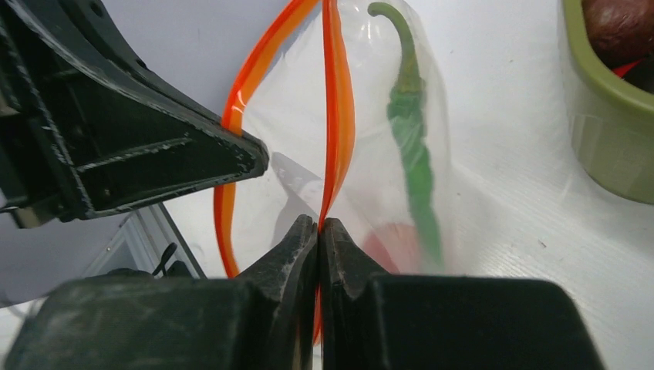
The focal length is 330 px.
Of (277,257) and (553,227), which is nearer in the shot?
(277,257)

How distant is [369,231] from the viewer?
391mm

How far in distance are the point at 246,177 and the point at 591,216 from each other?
12.25 inches

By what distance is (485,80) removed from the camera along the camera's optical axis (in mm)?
399

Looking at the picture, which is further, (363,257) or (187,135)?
(187,135)

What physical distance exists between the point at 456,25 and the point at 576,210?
0.287 metres

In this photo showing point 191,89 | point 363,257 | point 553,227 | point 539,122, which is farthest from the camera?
point 191,89

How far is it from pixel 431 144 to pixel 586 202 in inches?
6.36

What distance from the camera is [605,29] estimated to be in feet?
0.766

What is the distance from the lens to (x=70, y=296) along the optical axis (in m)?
0.032

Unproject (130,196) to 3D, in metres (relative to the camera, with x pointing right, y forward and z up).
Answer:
(-0.094, 0.161, -0.007)

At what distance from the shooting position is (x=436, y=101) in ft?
1.377

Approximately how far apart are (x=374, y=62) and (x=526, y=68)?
200mm

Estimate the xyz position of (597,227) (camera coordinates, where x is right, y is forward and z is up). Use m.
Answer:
(0.241, 0.291, -0.039)

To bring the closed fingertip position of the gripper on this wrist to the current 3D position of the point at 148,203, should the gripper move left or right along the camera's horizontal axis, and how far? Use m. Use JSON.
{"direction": "left", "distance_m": 0.083}

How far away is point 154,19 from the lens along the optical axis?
19.39 inches

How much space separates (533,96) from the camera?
364mm

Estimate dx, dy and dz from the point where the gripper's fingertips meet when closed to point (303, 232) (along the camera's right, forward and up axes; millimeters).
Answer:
(-5, -30, 1)

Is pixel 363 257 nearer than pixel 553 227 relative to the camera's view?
Yes

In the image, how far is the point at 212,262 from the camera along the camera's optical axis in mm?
490

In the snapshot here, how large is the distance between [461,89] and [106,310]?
0.442m

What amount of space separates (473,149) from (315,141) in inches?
8.53

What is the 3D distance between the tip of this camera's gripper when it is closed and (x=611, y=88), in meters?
0.173

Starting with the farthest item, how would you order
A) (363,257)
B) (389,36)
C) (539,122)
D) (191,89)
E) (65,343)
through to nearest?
(191,89)
(389,36)
(539,122)
(363,257)
(65,343)

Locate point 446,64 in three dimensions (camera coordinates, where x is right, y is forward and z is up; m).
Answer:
(0.160, 0.434, 0.156)

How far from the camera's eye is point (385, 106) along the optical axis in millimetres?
451

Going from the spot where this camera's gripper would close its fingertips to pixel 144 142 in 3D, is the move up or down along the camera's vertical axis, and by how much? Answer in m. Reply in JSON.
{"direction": "up", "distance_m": 0.038}
